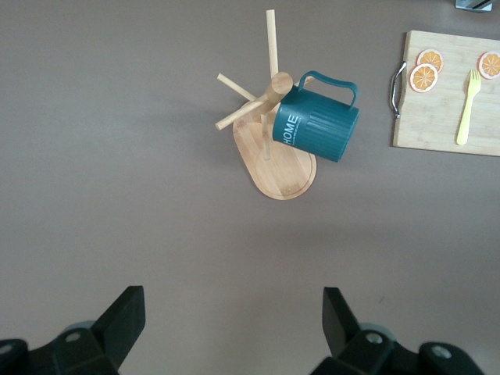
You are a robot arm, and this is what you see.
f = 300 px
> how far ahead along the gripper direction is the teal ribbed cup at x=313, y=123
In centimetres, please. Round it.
about 23 cm
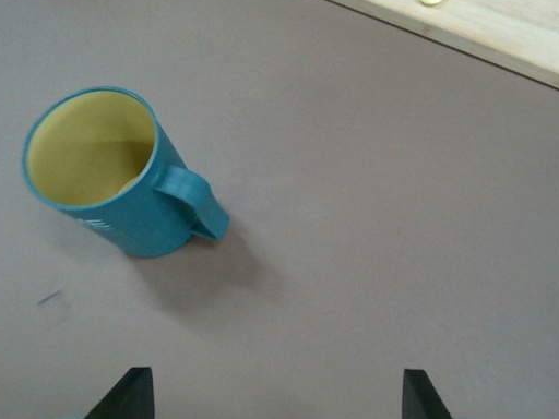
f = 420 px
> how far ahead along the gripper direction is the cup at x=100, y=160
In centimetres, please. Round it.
about 14 cm
